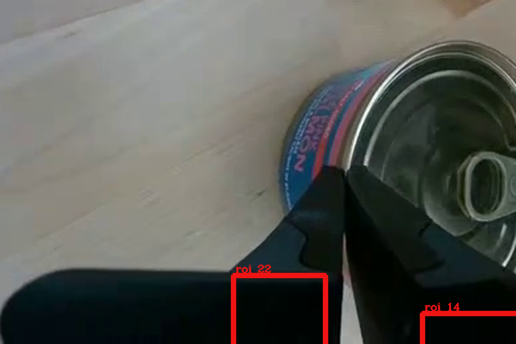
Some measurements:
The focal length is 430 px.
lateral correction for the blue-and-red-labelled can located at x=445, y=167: right
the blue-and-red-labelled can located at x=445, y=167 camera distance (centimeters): 12.5
